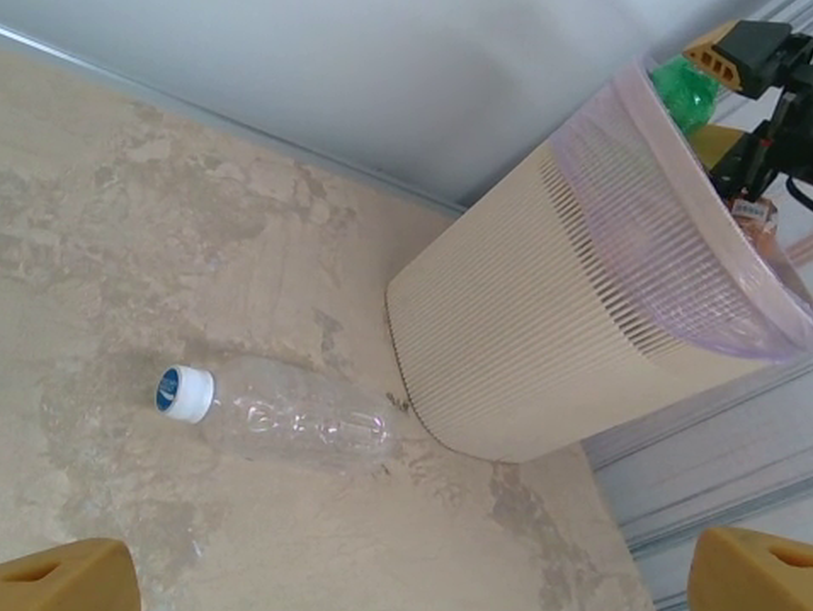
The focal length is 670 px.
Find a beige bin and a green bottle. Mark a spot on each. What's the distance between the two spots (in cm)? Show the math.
Beige bin: at (545, 324), depth ≈ 49.5 cm
Green bottle: at (689, 85), depth ≈ 52.3 cm
Gap across the image ≈ 22.5 cm
Depth gap = 52.3 - 49.5 = 2.8 cm
Distance = √(gap across the image² + depth gap²) = √(22.5² + 2.8²) = 22.7 cm
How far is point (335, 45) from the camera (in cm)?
68.5
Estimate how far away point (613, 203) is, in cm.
46.7
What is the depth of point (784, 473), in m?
0.72
